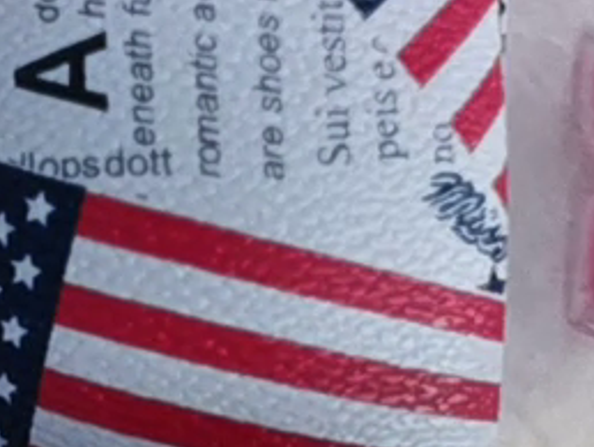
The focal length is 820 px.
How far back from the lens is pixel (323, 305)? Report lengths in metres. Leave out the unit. 0.071
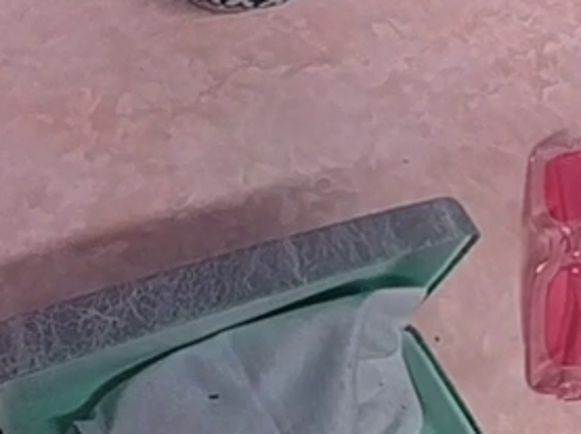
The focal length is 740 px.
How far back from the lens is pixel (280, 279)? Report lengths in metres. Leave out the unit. 0.203
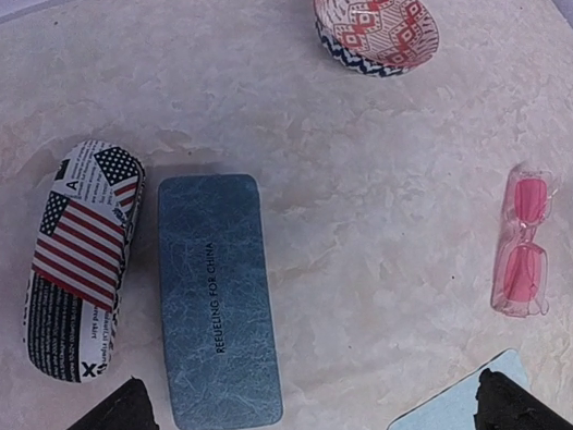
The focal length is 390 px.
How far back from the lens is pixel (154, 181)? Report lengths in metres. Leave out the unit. 0.275
